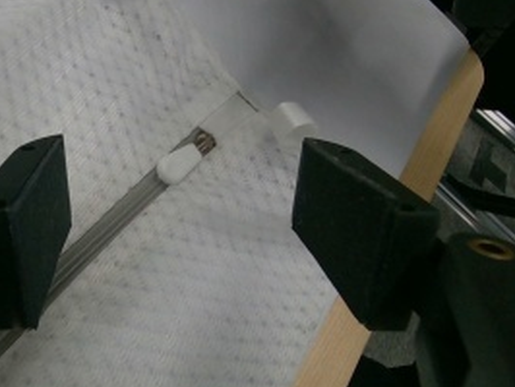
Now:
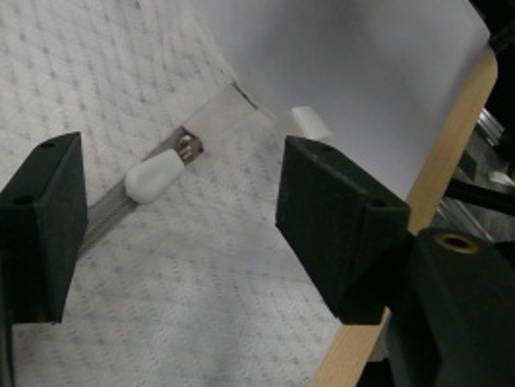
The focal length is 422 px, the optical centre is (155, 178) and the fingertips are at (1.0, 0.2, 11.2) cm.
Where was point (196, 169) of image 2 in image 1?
[211, 159]
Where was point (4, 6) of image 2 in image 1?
[61, 44]
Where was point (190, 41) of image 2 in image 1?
[201, 62]
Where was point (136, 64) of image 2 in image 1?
[160, 81]
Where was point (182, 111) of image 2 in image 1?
[198, 115]
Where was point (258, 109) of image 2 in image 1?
[258, 111]
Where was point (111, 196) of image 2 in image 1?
[146, 179]
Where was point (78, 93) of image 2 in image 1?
[117, 105]
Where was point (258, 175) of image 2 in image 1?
[261, 161]
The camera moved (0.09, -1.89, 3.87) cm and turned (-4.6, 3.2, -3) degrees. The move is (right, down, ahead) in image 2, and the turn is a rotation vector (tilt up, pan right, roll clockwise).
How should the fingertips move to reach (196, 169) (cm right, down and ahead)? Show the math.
Match in image 1: (211, 159)
Lens distortion: small
Without the rotation = (211, 159) rotated by (4.6, -3.2, 3) degrees = (189, 127)
Disparity in y = 127 − 169 = -42 px
Pixels from centre = 127 − 178 = -51 px
Depth = (focal length × move down − pixels from centre × move ahead) ÷ disparity = (422 × (-1.89) − (-51) × 3.87) ÷ (-42) = (-797.58 − (-197.37)) ÷ (-42) = -600.21 ÷ (-42) = 14.3 cm
Right of the camera = (x − centre x) × depth ÷ focal length = (196 − 155) × 14.3 ÷ 422 = 1.4 cm
Down from the camera = (y − centre y) × depth ÷ focal length = (169 − 178) × 14.3 ÷ 422 = -0.3 cm
From the fingertips = (right, down, depth) − fingertips = (1.4, -0.3, 14.3) − (1.0, 0.2, 11.2) = (0.4, -0.5, 3.1) cm
If I closed now, would that point be between the fingertips? no
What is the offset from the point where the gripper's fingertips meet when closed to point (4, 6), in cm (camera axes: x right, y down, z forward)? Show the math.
Match in image 1: (61, 44)
Lens distortion: small
Without the rotation = (61, 44) rotated by (4.6, -3.2, 3) degrees = (41, -2)
Disparity in x = 41 − 4 = 37 px
Pixels from centre = 41 − 155 = -114 px
Depth = (focal length × move right − pixels from centre × move ahead) ÷ disparity = (422 × 0.09 − (-114) × 3.87) ÷ 37 = (37.98 − (-441.18)) ÷ 37 = 479.16 ÷ 37 = 13.0 cm
Right of the camera = (x − centre x) × depth ÷ focal length = (4 − 155) × 13.0 ÷ 422 = -4.7 cm
Down from the camera = (y − centre y) × depth ÷ focal length = (6 − 178) × 13.0 ÷ 422 = -5.3 cm
From the fingertips = (right, down, depth) − fingertips = (-4.7, -5.3, 13.0) − (1.0, 0.2, 11.2) = (-5.7, -5.5, 1.8) cm
If I closed now, would that point be between the fingertips? no
